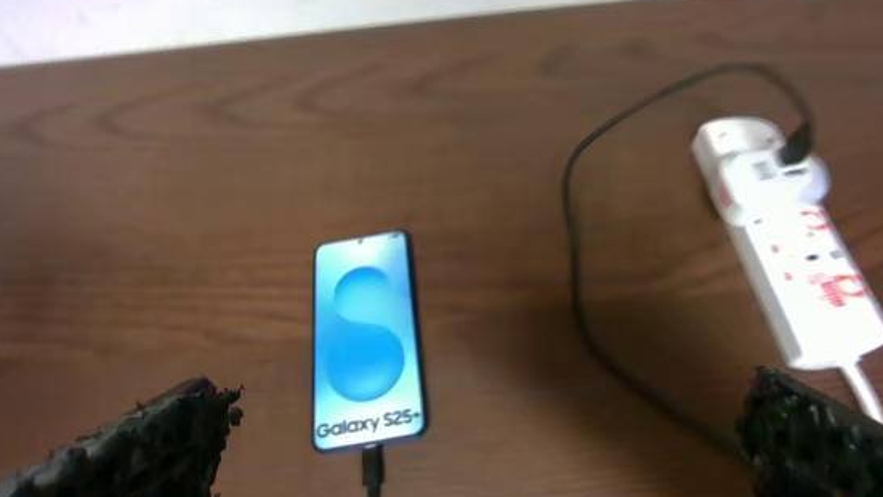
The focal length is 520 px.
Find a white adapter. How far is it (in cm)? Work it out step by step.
Pixel: (824, 315)
Edge pixels: (755, 290), (845, 249)
Size in pixels = √((845 − 755)² + (290 − 249)²) = 99 px
Actual size ≈ 6.7 cm
Depth = focal length × actual size ÷ size in pixels = 520 × 6.7 ÷ 99 = 35.2 cm
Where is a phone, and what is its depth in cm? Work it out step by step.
Pixel: (369, 367)
Edge pixels: (315, 345), (419, 335)
Size in pixels = √((419 − 315)² + (345 − 335)²) = 104 px
Actual size ≈ 7.4 cm
Depth = focal length × actual size ÷ size in pixels = 520 × 7.4 ÷ 104 = 37.0 cm
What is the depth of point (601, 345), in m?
0.363
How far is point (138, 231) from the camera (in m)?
0.438
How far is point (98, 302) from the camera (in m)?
0.405
